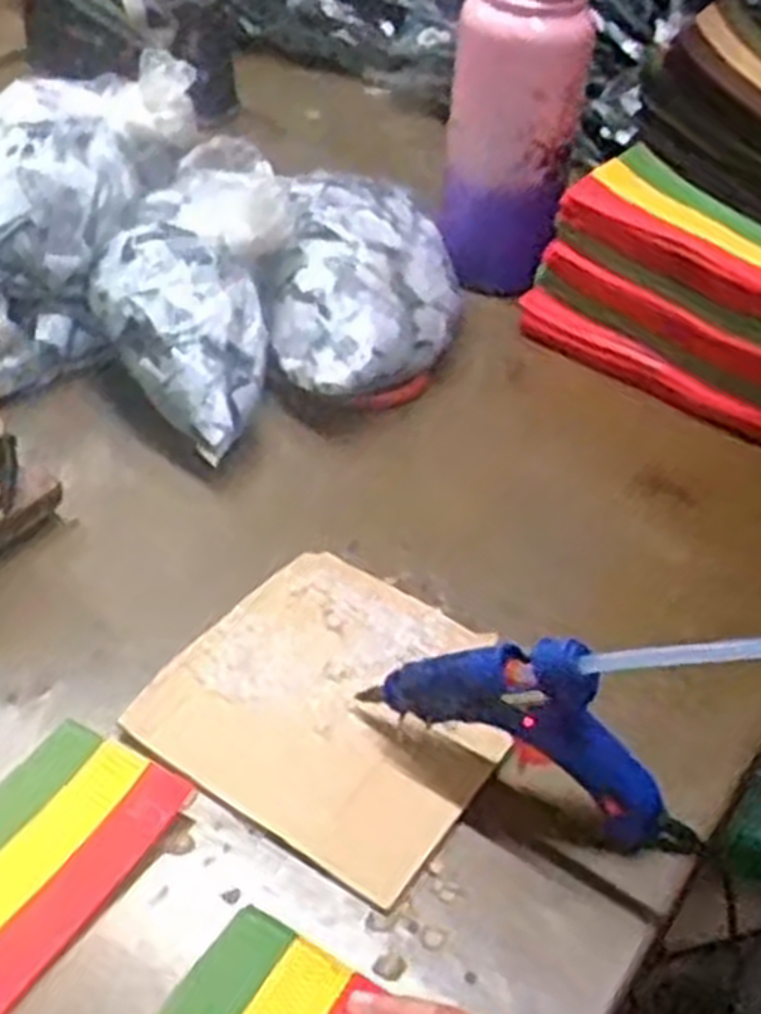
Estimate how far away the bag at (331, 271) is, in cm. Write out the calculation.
Endpoints: (219, 135), (396, 406)
Real size ≈ 21.4 cm
Size in the image = √((396 - 219)² + (406 - 135)²) = 324 px
Focal length ≈ 1180 px
Depth = focal length × real size / size in the image = 1180 × 21.4 / 324 = 77.9 cm
